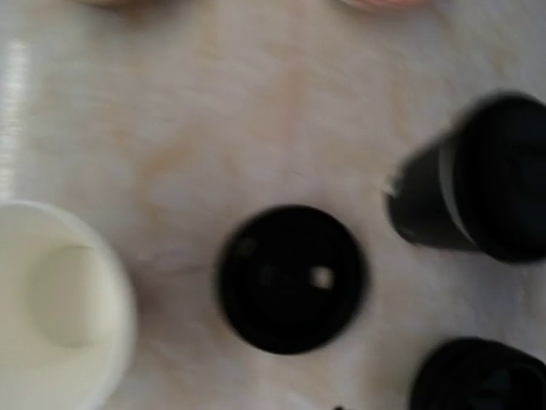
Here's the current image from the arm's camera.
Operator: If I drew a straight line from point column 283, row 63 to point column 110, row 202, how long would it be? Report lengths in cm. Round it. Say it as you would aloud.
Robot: fifteen centimetres
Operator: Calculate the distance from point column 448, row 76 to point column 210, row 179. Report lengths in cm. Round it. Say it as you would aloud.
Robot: twenty-one centimetres
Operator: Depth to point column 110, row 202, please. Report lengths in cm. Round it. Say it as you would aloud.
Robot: twenty-six centimetres
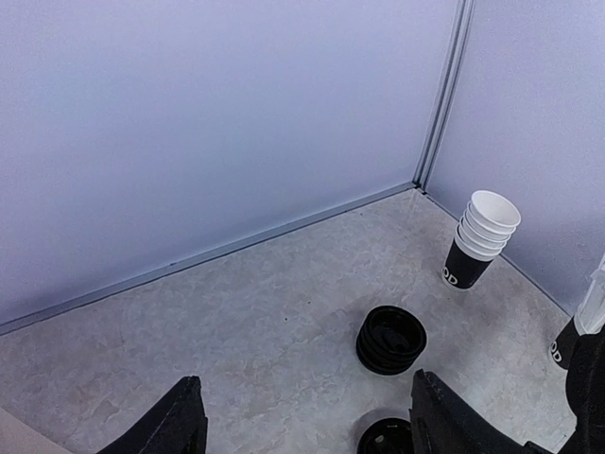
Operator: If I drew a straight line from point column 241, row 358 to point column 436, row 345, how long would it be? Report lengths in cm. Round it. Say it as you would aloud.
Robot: twenty-nine centimetres
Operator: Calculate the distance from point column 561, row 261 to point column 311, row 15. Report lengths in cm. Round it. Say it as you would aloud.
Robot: sixty-nine centimetres
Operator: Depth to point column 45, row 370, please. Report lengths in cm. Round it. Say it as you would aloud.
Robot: thirty-six centimetres
